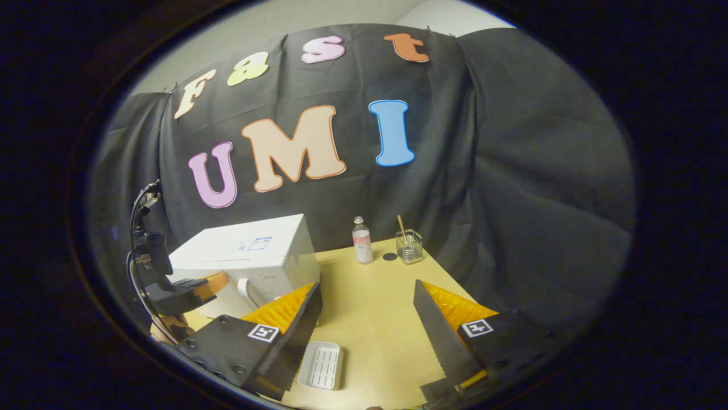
Please compare the spot at pixel [388, 134] and the spot at pixel [303, 251] and say which is nearer to the camera.
the spot at pixel [303, 251]

Is the spot at pixel [222, 184] less than 60 in from the camera? Answer yes or no.
yes

How far does the spot at pixel [311, 164] lie from the point of view of this shot?
~24.7 in

If you measured straight from the spot at pixel [222, 184] to the spot at pixel [389, 260] with a ruler, what would you get?
~30.4 in

From where the camera is, is the spot at pixel [386, 93] the more distant one compared to the spot at pixel [253, 298]? Answer yes or no.
yes

For this image, determine the depth of the spot at pixel [389, 260].
~25.7 in

The spot at pixel [303, 251] from the spot at pixel [386, 93], distance?
~27.1 in

